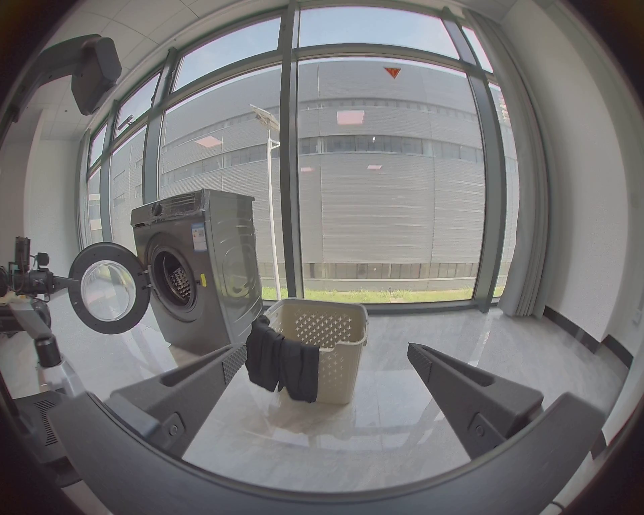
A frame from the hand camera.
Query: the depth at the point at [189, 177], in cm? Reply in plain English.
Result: Relative to the camera, the point at [189, 177] sits at a depth of 118.5 cm.
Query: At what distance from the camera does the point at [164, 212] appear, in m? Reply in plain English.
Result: In camera coordinates, the point at [164, 212] has a depth of 0.575 m.
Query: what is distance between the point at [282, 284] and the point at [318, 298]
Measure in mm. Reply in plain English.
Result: The point at [318, 298] lies at a distance from the point at [282, 284] of about 295 mm.
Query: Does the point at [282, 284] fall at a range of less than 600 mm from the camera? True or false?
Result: False.
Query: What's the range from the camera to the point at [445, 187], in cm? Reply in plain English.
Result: The point at [445, 187] appears at a camera distance of 98.2 cm.
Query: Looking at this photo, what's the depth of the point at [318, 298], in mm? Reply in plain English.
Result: The depth of the point at [318, 298] is 1295 mm.
